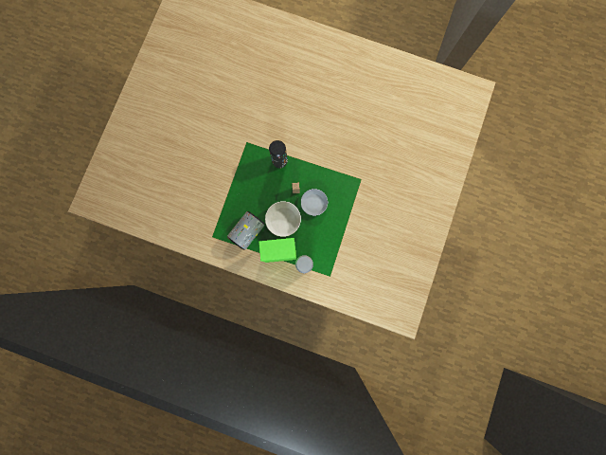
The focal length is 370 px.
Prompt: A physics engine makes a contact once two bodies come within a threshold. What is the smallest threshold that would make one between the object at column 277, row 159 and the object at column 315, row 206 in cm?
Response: 12

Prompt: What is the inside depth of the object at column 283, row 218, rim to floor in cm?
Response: 5

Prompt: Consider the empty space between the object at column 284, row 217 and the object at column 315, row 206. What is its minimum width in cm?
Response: 2

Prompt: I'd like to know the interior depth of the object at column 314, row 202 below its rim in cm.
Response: 2

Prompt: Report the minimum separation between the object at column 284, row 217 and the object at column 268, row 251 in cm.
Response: 2

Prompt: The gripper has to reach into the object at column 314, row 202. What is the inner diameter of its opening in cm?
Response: 9

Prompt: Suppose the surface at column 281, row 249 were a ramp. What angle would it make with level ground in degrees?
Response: 0

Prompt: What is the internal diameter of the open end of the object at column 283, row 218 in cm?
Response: 11

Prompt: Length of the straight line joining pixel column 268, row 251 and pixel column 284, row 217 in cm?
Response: 22

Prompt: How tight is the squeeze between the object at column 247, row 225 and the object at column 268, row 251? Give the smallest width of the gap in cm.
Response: 4

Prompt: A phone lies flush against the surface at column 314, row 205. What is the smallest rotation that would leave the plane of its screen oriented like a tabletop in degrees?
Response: 0

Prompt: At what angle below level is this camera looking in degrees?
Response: 83

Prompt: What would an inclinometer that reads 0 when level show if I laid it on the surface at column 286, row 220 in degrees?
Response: 0

